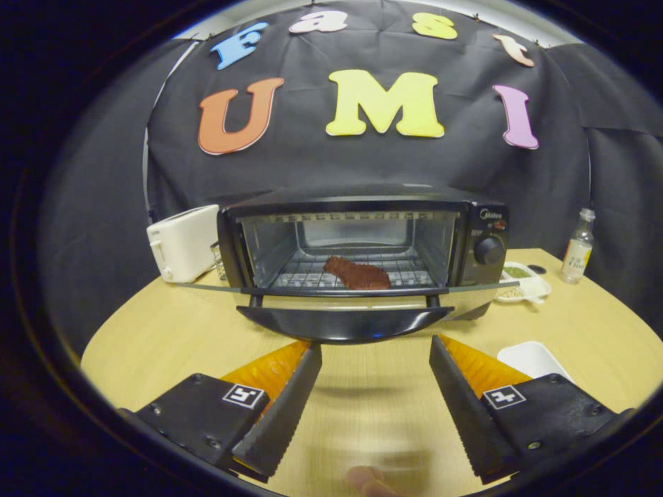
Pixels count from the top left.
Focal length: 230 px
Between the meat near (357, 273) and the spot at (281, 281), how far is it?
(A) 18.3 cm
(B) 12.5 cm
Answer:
B
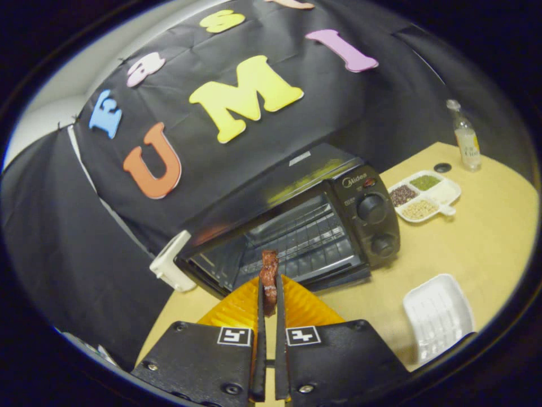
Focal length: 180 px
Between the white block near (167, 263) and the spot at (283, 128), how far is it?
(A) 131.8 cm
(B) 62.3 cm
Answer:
B
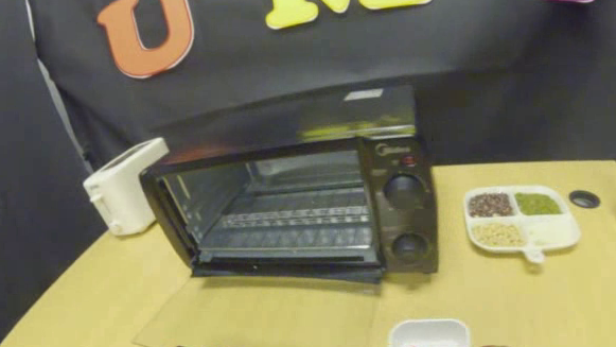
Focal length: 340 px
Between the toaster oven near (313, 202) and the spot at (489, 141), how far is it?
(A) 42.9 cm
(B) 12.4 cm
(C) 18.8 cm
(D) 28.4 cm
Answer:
A
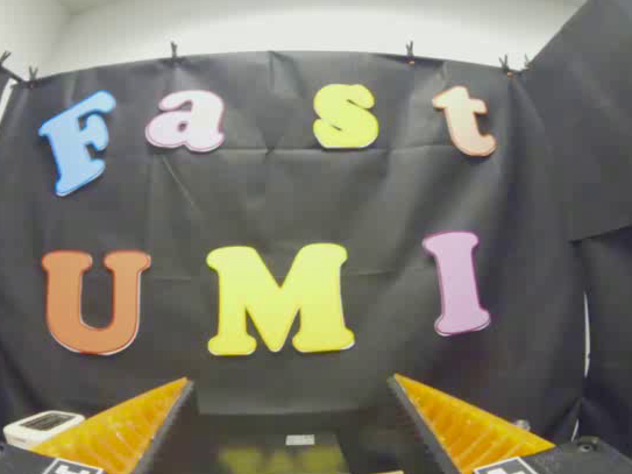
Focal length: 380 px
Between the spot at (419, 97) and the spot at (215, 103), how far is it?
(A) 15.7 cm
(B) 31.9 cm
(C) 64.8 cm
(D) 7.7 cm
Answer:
C
